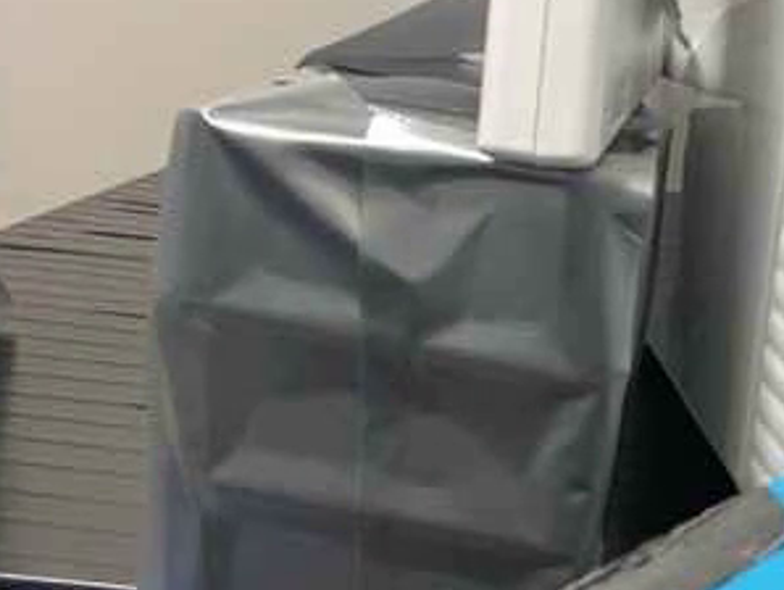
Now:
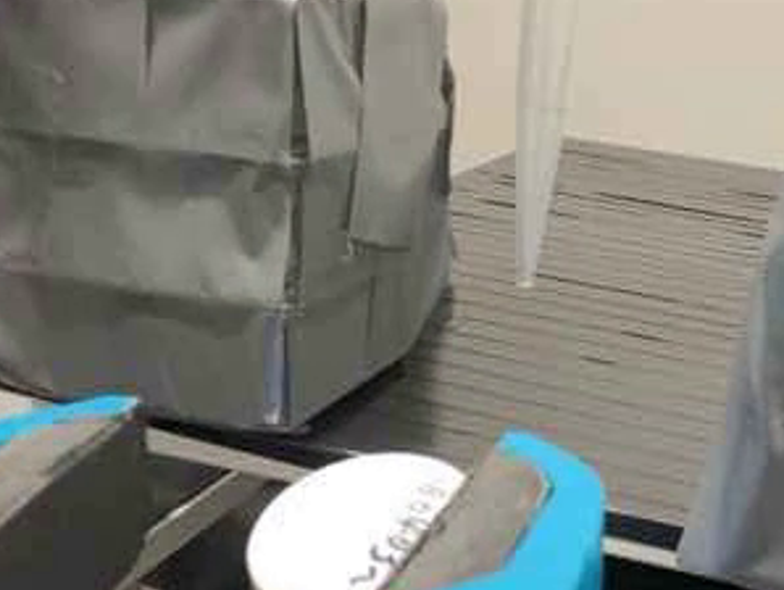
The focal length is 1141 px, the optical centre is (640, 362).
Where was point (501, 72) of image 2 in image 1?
[135, 87]
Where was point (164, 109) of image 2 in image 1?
out of view
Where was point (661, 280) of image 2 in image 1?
hidden
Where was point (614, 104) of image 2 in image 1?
hidden
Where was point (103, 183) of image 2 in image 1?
out of view
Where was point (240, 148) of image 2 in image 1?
out of view
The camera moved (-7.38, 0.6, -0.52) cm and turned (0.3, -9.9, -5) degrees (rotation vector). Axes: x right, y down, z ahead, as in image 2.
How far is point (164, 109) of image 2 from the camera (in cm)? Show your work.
In image 1: out of view, so can't triangulate
Estimated depth ≈ 27.3 cm
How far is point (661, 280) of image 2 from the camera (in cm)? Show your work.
In image 1: hidden, so can't triangulate
Estimated depth ≈ 46.8 cm
